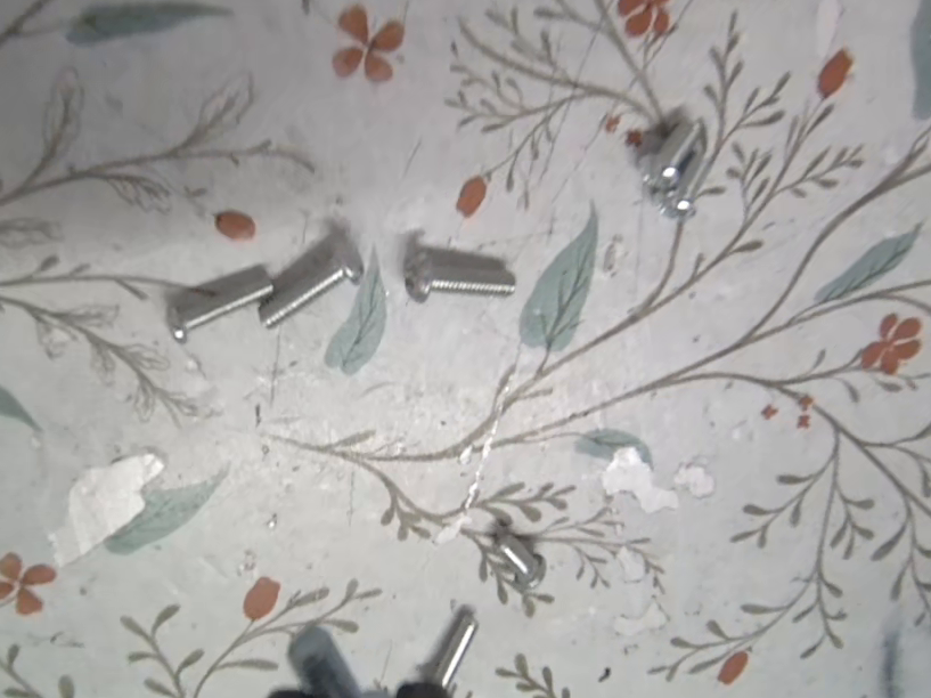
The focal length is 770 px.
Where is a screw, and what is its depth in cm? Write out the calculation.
Position in the image: (245, 285)
Edge pixels: (169, 323), (265, 271)
Size in pixels = √((265 - 169)² + (323 - 271)²) = 109 px
Real size ≈ 2.2 cm
Distance from the camera = focal length · real size / size in pixels = 770 · 2.2 / 109 = 15.5 cm
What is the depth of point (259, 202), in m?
0.15
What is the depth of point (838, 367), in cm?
18.2
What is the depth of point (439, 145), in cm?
15.4
